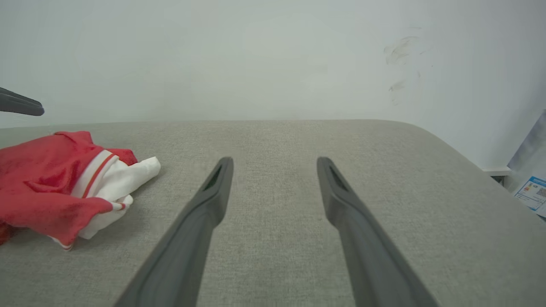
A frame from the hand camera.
* **nearer to lens (pixel (132, 234) / pixel (398, 111)):** pixel (132, 234)
* **closest between pixel (211, 219) and pixel (303, 46):** pixel (211, 219)
* **pixel (325, 67)/pixel (468, 266) farther from lens:** pixel (325, 67)
